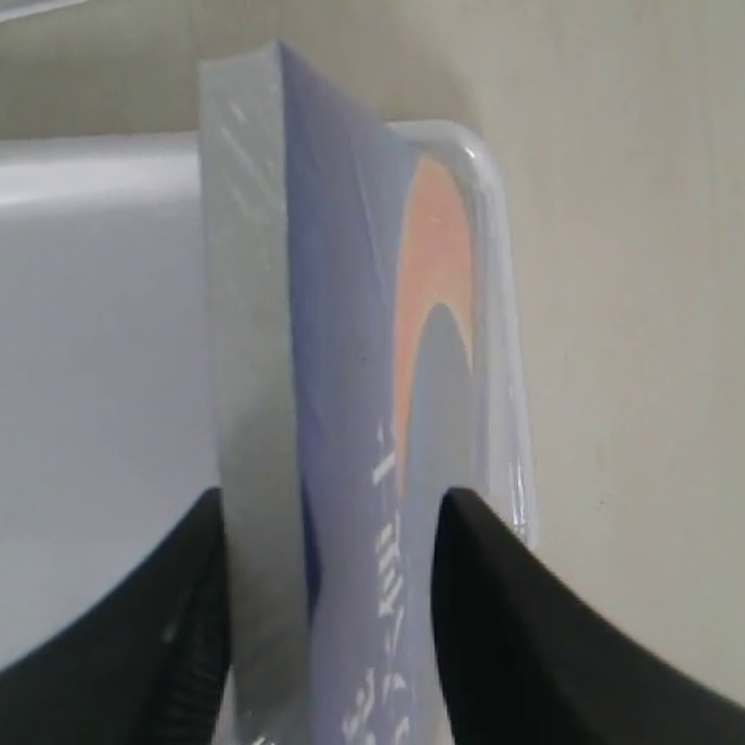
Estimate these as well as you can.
How far do I shift left or right to line up with the white tray at <41, 311>? Round it.
8 centimetres left
Would the hand remain short of the white tray at <41, 311> following a 4.6 centimetres forward move along its axis? Return a boolean.
true
